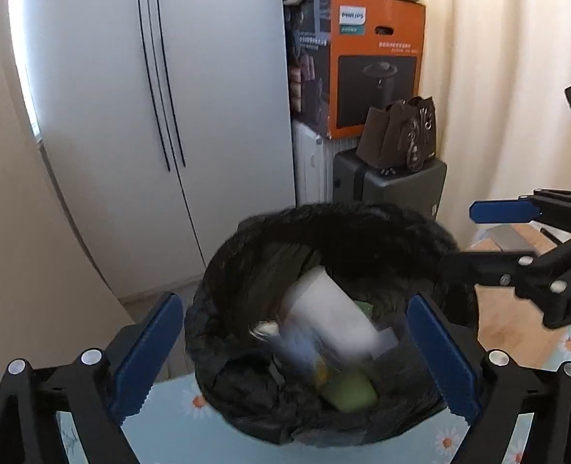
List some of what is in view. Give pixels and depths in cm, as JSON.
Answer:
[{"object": "orange appliance box", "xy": [368, 57], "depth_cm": 86.0}, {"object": "white two-door cabinet", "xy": [159, 91], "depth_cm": 91.0}]

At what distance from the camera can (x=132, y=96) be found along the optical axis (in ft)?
2.867

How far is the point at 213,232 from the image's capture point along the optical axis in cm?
134.5

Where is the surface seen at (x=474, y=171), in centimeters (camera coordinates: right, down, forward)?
(68.9, -21.2, 92.2)

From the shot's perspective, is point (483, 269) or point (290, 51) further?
point (290, 51)

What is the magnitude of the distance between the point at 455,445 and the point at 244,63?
119.9cm

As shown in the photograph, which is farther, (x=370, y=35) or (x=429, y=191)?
(x=429, y=191)

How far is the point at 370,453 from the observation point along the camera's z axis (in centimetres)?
26.2

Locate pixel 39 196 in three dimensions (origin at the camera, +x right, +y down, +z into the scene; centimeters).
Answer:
(-55.7, -6.9, 50.4)

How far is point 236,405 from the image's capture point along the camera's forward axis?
0.517 ft

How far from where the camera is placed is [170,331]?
0.102 meters

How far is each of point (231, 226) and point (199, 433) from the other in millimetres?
1119

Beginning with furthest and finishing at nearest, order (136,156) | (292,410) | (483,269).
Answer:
(136,156) → (292,410) → (483,269)

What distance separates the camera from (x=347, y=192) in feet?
3.585

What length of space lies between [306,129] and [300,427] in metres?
1.130

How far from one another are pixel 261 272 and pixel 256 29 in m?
0.978

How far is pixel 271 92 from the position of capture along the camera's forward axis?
3.587 feet

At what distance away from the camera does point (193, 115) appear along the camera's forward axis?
3.337 ft
